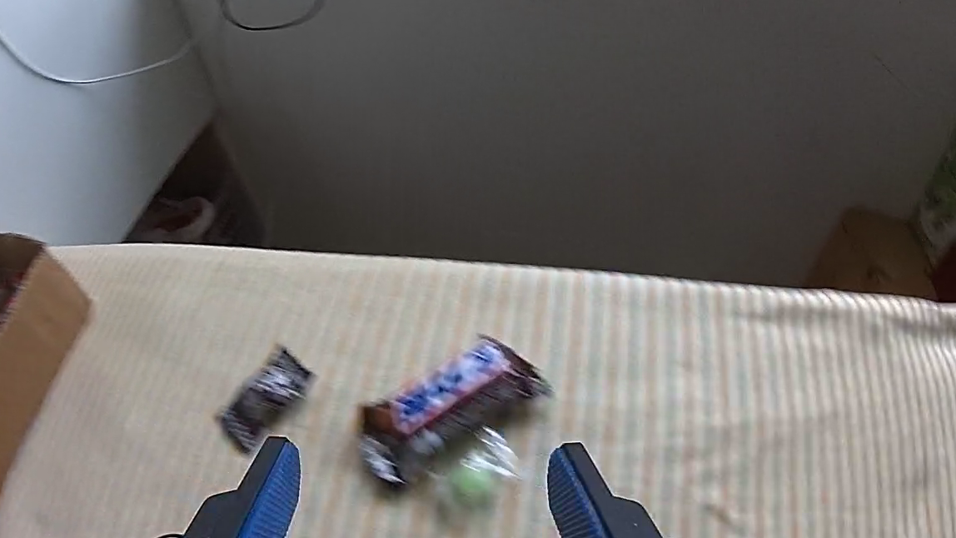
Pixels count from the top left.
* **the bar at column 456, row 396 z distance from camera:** 21cm.
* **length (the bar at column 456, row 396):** 8cm.
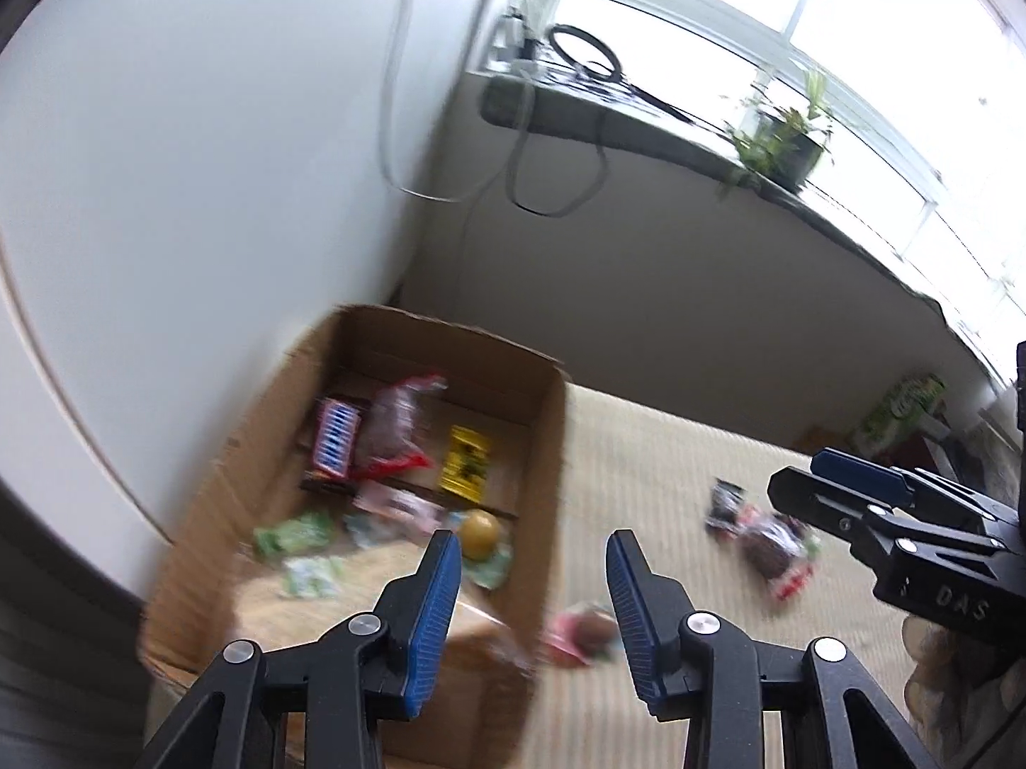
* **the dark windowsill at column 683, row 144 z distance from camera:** 50cm.
